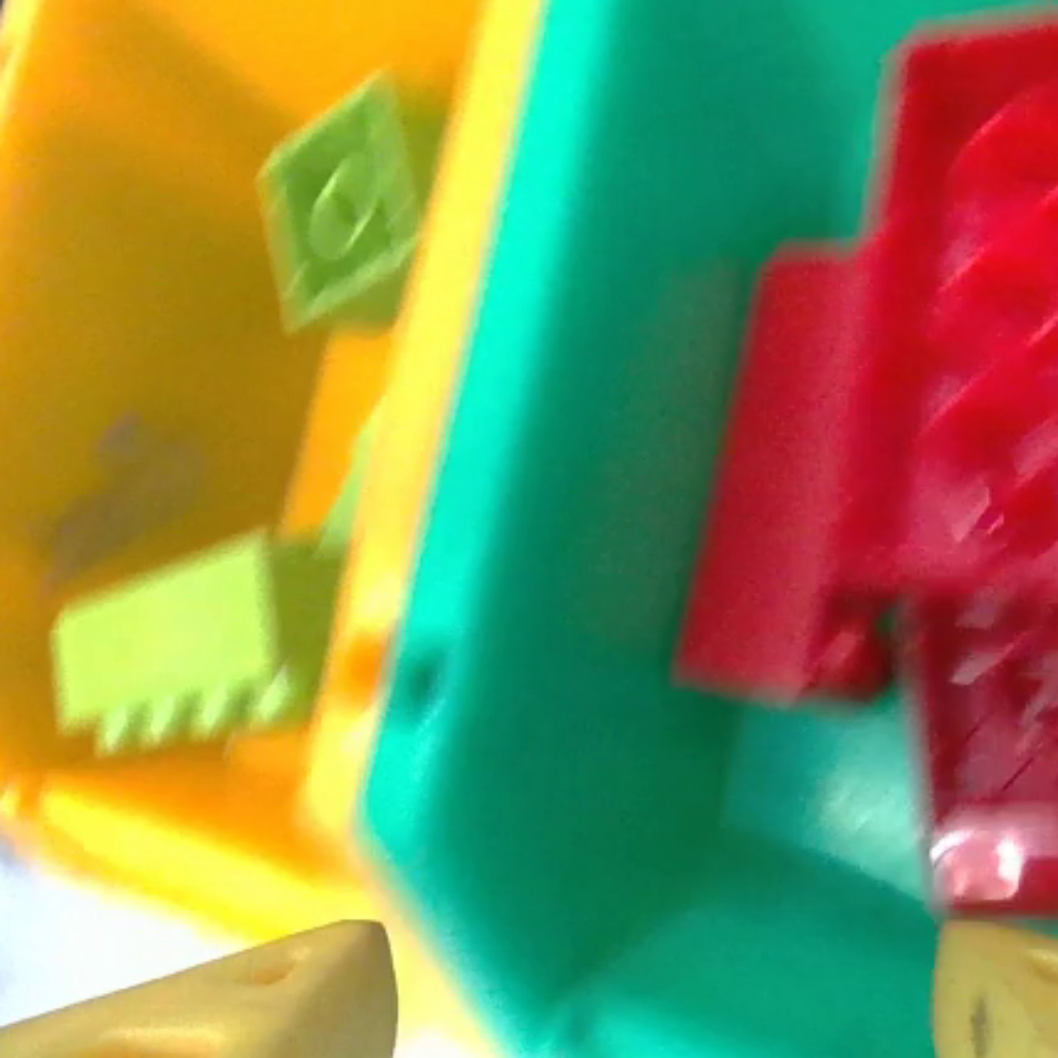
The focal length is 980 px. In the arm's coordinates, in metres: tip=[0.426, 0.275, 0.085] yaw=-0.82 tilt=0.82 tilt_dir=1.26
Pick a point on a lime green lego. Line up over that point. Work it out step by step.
Lime green lego: pixel (203, 648)
Where the gripper would land: (823, 930)
Error right in the image ≈ -0.076 m
Error up in the image ≈ 0.039 m
Image right, in the arm's axes = (cos(yaw), sin(yaw)) = (cos(-0.82), sin(-0.82)) = (0.682, -0.731)
Image up, in the arm's axes = (-sin(yaw), cos(yaw)) = (0.731, 0.682)
Move = error right × image right + error up × image up = -0.076 × (0.682, -0.731) + 0.039 × (0.731, 0.682) = (-0.023, 0.082) m
Goal = tip + move = (0.426, 0.275) + (-0.023, 0.082) = (0.403, 0.357) m
Length of the move = √((-0.023)² + 0.082²) = 0.085 m
Lined up to begin with (within 0.02 m)? 0.085 ≥ 0.02, so no
